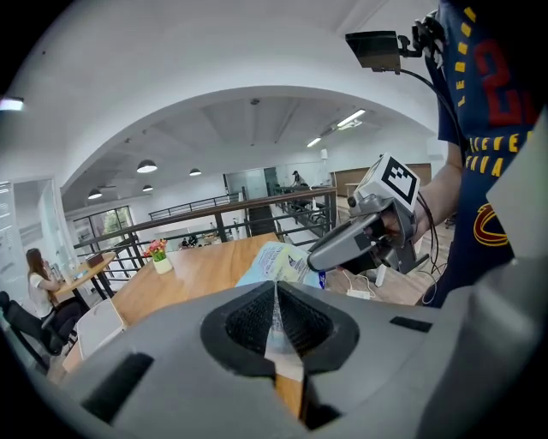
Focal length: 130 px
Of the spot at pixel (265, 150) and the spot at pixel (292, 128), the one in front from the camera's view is the spot at pixel (292, 128).
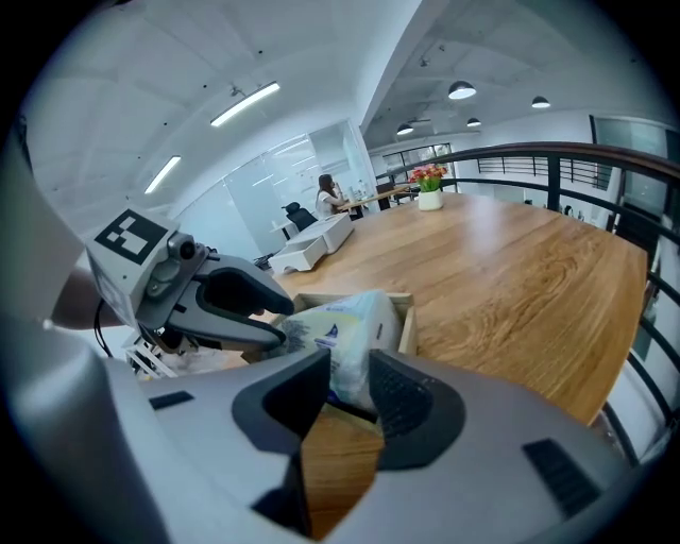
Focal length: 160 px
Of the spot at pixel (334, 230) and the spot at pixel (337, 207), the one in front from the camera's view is the spot at pixel (334, 230).
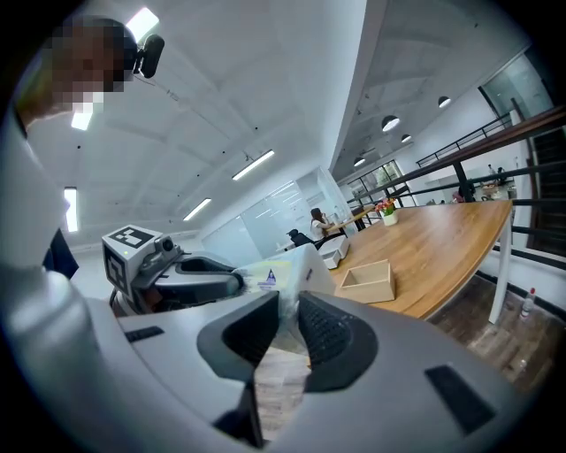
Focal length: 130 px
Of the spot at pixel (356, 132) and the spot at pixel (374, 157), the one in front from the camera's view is the spot at pixel (356, 132).
